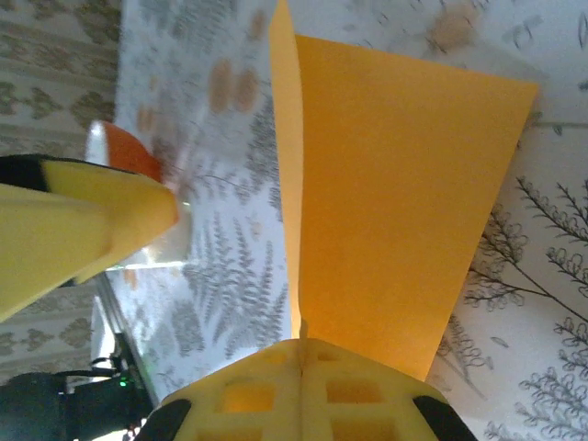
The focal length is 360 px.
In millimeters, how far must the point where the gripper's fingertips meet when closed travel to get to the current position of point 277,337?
117

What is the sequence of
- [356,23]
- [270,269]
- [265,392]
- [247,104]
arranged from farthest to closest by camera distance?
1. [247,104]
2. [270,269]
3. [356,23]
4. [265,392]

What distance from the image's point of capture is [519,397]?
106mm

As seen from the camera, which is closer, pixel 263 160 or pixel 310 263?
pixel 310 263

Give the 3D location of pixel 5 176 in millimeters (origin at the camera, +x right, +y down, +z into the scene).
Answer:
(-129, -19, 157)

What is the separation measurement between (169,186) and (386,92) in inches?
11.13

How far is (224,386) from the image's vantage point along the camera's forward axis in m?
0.069

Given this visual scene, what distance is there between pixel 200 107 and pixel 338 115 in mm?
207

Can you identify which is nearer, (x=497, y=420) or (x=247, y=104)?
(x=497, y=420)

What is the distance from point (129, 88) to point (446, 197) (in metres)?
0.489

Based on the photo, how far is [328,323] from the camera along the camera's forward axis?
12.5 centimetres

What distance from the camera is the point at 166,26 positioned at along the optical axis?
359 millimetres

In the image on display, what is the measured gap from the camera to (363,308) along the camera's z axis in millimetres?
123

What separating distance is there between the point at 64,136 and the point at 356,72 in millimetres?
607

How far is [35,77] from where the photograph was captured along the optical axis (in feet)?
1.724

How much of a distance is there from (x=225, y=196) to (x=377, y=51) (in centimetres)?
16.8

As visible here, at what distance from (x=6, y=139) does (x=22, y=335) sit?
1.161 ft

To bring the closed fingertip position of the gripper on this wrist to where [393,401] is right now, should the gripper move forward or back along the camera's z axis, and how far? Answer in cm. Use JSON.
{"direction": "back", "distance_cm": 3.2}

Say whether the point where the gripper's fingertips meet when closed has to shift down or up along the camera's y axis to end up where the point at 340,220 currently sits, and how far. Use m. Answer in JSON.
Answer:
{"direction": "up", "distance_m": 0.036}

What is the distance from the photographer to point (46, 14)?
0.511 m

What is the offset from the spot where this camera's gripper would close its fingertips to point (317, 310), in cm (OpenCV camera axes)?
(0.6, -0.4, 3.1)

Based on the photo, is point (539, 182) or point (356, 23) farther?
point (356, 23)

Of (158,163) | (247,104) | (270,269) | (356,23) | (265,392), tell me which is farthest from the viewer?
(158,163)

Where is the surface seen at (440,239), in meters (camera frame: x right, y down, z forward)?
(0.046, 0.006, 0.115)

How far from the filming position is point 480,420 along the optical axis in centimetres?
11.5

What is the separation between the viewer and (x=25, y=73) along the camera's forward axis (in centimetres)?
51.7

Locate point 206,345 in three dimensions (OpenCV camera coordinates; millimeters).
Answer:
(-71, 99, 281)
